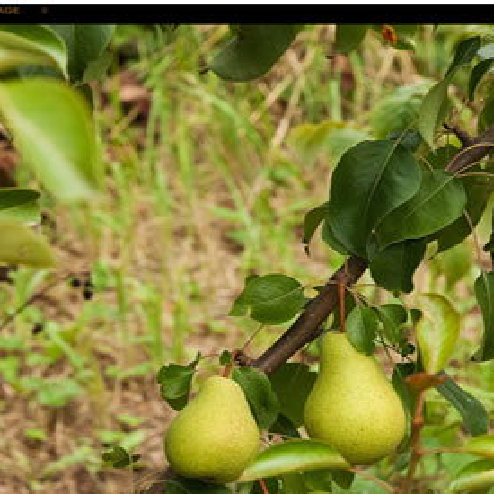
<question>Please work out how wide the green pear at (352, 403) is. Give it in metres.</question>
<answer>0.06 m</answer>
<question>How long is the green pear at (352, 403) at its longest point (metres)?</question>
<answer>0.09 m</answer>
<question>Range to the green pear at (352, 403) (metres)?</question>
<answer>1.38 m</answer>
